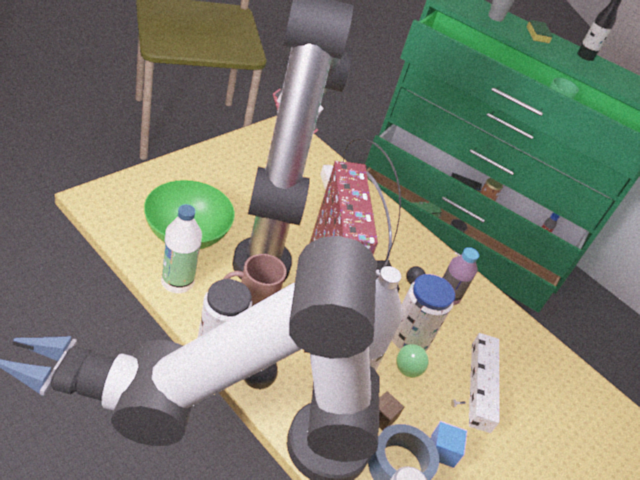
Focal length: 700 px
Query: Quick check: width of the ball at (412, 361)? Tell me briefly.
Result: Looks like 0.2 feet.
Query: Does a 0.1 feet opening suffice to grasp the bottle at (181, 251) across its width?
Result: No
